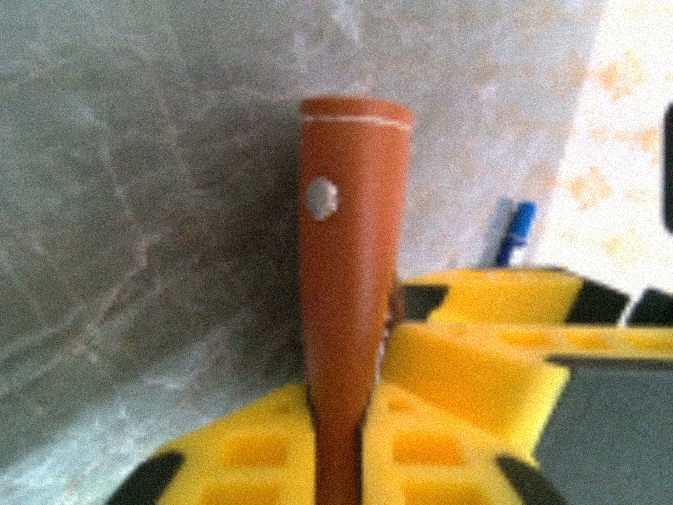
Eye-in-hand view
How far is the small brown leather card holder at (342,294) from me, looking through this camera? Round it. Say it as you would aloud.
Seven centimetres.
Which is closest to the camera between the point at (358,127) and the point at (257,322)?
The point at (358,127).
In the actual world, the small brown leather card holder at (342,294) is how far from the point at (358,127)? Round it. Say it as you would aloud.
Three centimetres.
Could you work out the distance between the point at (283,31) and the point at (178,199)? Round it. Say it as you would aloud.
Five centimetres.
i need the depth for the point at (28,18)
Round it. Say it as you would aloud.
Six centimetres.
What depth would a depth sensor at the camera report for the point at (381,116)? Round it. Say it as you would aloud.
Six centimetres.
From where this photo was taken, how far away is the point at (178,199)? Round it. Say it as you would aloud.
Nine centimetres.
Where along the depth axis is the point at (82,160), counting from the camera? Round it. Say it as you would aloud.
Seven centimetres.
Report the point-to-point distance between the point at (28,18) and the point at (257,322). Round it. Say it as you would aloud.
Nine centimetres.
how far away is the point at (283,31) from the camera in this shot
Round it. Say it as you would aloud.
Ten centimetres.
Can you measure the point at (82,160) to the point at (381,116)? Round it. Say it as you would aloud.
Five centimetres.
